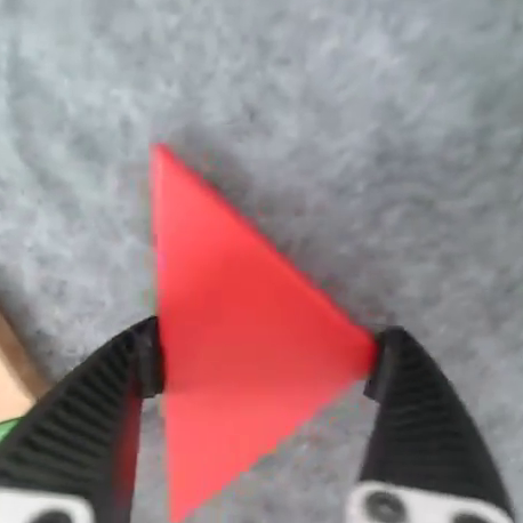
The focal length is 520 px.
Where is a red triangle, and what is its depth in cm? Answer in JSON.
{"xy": [260, 349], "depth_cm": 11.2}
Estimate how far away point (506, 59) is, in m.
0.092
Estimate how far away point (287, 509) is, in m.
0.143
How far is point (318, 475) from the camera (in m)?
0.137
